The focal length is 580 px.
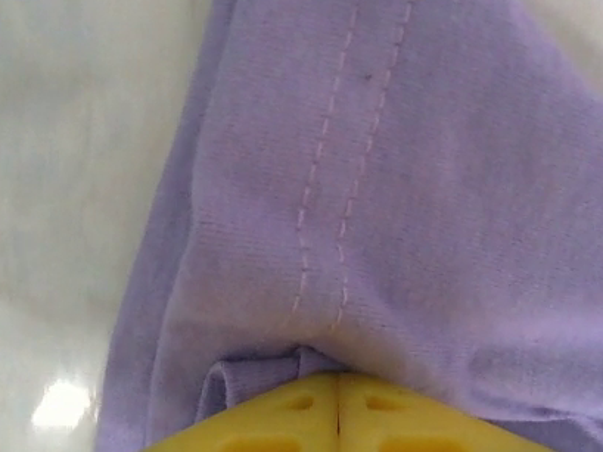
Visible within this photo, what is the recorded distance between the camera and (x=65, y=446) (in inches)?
3.92

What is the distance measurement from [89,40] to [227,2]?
0.064 ft

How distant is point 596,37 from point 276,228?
0.053 m

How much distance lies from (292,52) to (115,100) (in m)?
0.026

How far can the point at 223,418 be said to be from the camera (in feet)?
0.249

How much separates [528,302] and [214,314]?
0.047 meters

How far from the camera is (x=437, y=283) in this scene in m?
0.086

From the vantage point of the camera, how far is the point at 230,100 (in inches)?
3.05

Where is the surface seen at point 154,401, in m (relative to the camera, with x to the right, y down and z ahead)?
(-0.023, 0.027, 0.092)

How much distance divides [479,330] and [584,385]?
21 millimetres

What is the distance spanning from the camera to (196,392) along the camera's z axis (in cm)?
9.1

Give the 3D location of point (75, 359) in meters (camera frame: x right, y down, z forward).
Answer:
(-0.035, 0.021, 0.094)

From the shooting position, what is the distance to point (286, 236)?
82mm

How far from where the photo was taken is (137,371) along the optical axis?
0.307 ft

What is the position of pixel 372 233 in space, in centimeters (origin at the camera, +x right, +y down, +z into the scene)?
(1.0, 0.1, 8.4)

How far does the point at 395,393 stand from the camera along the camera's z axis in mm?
82

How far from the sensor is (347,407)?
0.078 m
